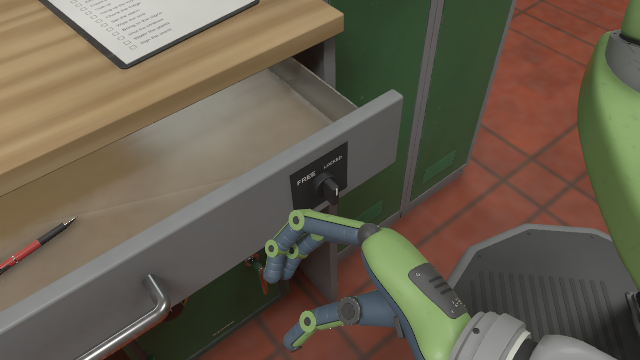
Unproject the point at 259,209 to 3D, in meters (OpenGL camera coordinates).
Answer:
(-0.070, -0.034, -0.567)

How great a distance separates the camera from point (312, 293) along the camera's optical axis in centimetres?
138.5

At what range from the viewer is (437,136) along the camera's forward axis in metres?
1.341

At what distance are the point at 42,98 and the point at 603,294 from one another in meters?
1.128

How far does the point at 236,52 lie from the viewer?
2.076ft

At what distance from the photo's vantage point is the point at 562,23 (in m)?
2.231

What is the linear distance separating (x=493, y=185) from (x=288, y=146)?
3.665ft

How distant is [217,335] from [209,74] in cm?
86.0

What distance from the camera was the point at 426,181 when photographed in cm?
147.7

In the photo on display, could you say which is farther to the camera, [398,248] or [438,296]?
[398,248]

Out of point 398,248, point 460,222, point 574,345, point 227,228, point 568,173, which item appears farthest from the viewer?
point 568,173

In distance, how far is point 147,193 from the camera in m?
0.647

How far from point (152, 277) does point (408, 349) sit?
92.8cm

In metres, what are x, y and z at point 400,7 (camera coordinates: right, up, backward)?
(0.151, 0.323, -0.915)

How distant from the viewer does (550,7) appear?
2.322 meters

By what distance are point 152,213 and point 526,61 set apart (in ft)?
6.147

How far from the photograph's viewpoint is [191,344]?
121.0 centimetres

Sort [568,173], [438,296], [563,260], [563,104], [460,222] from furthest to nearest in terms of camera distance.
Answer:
[563,104] > [568,173] > [460,222] > [563,260] > [438,296]

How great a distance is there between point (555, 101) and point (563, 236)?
894 millimetres

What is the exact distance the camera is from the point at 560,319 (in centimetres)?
103.8

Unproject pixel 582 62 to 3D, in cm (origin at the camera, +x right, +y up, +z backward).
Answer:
(109.5, 49.0, -203.8)

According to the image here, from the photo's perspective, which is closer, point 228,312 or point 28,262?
point 28,262

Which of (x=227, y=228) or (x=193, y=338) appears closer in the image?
(x=227, y=228)
